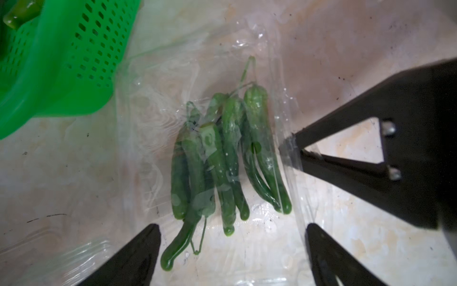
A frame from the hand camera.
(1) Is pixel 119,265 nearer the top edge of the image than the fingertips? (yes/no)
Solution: No
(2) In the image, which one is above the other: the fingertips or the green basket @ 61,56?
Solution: The green basket @ 61,56
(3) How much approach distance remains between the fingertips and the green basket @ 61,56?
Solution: ~6.1 centimeters
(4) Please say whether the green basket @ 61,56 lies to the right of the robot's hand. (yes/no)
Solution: No
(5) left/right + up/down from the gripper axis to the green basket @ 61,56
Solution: Left: 11.7 centimeters, then up: 8.7 centimeters
